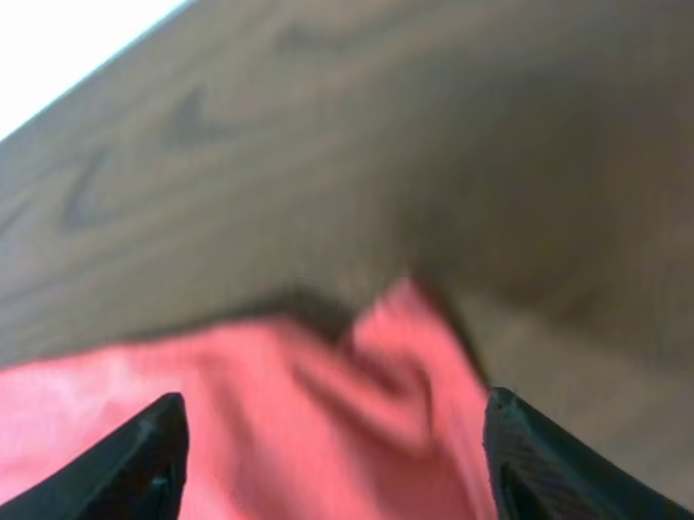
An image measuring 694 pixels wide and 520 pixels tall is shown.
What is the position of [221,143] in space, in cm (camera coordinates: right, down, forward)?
(-6.4, -5.9, 23.7)

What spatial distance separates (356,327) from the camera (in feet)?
0.620

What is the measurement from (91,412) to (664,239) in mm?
265

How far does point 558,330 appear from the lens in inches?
6.28

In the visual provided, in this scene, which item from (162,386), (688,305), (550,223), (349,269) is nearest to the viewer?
(688,305)

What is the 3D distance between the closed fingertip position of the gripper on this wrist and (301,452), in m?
0.104

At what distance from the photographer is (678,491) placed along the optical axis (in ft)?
0.455

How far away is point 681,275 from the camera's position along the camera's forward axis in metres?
0.148

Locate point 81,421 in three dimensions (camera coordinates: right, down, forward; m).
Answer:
(-0.140, 0.085, 0.242)

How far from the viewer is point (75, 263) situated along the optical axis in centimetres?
26.7

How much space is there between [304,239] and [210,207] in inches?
2.30

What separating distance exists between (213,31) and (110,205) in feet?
0.375

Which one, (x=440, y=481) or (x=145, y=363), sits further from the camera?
(x=145, y=363)

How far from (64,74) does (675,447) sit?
0.369m

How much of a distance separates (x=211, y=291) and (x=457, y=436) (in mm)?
127

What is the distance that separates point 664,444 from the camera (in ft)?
0.467

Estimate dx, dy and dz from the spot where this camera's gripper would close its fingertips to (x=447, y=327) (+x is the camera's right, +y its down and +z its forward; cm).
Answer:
(4.0, -1.0, 8.0)

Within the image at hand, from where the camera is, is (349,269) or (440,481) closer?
(440,481)

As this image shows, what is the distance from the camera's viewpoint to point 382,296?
18.7 centimetres

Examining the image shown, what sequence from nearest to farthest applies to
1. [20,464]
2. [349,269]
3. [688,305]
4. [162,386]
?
1. [688,305]
2. [349,269]
3. [162,386]
4. [20,464]

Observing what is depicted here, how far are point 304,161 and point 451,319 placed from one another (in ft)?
0.321

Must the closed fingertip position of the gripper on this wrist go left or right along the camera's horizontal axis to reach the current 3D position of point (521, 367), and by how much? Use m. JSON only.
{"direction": "right", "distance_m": 0.063}

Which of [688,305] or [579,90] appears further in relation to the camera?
[579,90]

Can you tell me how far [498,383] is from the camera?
0.164 meters

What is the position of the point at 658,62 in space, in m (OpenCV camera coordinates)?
(0.107, -0.068, 0.162)

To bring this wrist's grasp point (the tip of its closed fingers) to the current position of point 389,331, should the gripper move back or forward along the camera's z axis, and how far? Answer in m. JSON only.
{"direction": "forward", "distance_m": 0.088}

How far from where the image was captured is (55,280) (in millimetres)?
272
